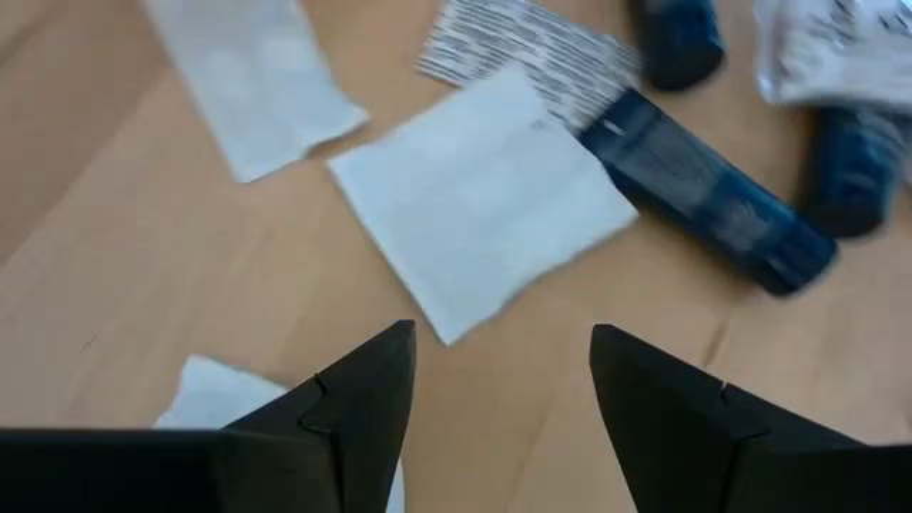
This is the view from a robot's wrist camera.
Q1. Measure how far the white sachet at (482, 200) sits above or below the gripper's centerline in the wrist view. I need it in millimetres.
A1. up: 17

Q2. How far does the hand have to reach forward to get level with the white sachet at (482, 200) in millimetres? Leave out the unit.
A2. 78

Q3. My fingers vs the white sachet at (482, 200): how far apart, left to right in millimetres?
A3. left: 2

